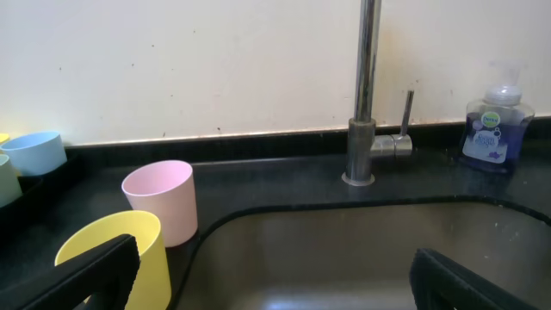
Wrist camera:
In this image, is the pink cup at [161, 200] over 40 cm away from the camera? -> No
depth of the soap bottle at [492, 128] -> I'd estimate 41.0 cm.
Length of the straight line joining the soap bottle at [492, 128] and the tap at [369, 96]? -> Roughly 20.1 cm.
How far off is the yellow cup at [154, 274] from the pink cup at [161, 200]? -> Best guess: 8.4 cm.
